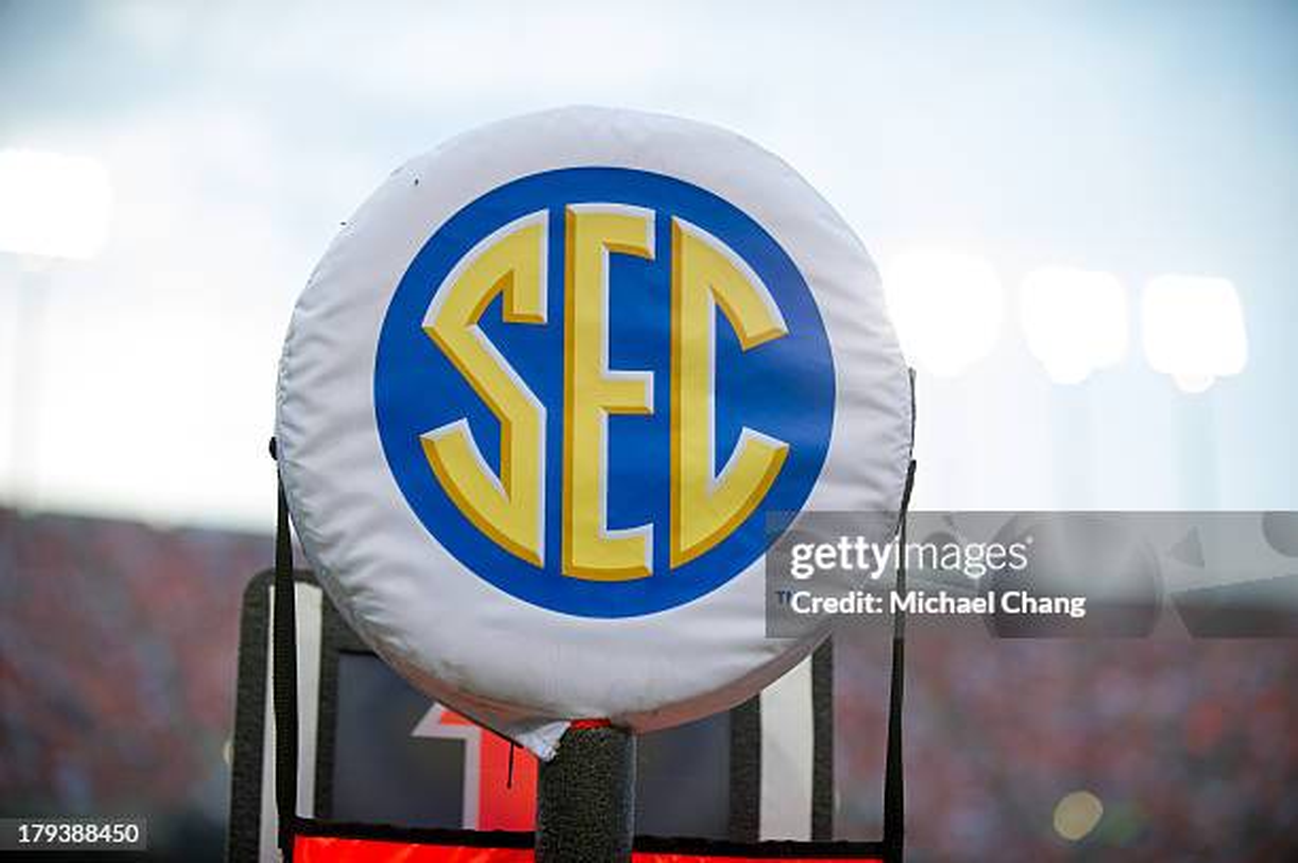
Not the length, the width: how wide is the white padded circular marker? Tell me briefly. I'd estimate 0.40 meters.
